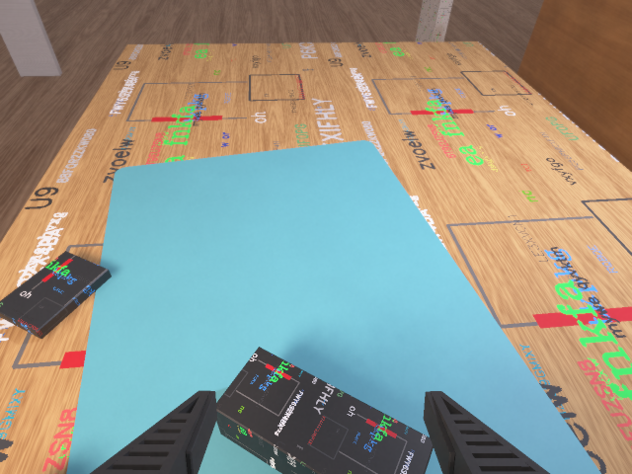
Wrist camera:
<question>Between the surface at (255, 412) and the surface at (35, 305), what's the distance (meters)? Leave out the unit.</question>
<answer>0.20</answer>
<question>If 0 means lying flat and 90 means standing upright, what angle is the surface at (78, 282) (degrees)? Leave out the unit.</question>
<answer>0</answer>
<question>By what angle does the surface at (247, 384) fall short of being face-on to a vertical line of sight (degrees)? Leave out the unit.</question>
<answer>0</answer>
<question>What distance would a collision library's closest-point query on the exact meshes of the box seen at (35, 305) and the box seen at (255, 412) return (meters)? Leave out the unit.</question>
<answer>0.15</answer>
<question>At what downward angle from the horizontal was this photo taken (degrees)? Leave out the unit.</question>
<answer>43</answer>
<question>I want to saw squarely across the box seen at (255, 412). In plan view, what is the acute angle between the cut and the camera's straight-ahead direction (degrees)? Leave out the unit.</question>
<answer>29</answer>
